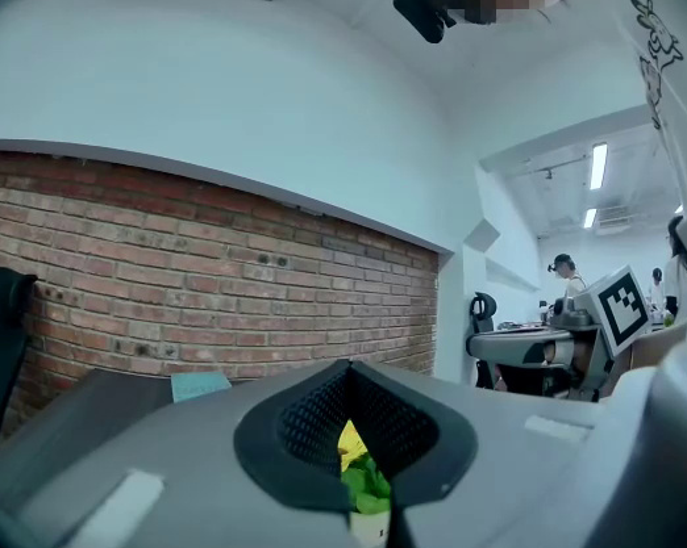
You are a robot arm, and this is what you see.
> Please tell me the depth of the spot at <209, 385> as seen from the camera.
47.3 cm
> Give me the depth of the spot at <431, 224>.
104.6 cm
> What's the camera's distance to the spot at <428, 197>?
105.2 cm
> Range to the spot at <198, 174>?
51.0 cm
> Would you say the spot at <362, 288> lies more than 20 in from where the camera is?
yes
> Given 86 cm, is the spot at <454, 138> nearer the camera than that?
no
